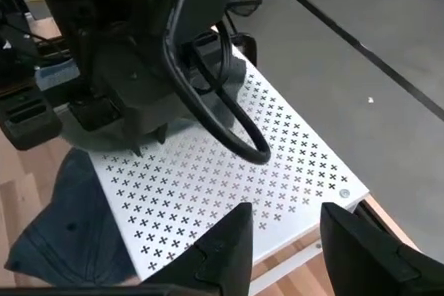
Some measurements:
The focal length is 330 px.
The stand at x=224, y=188 sits 204 millimeters from the gripper's fingertips.
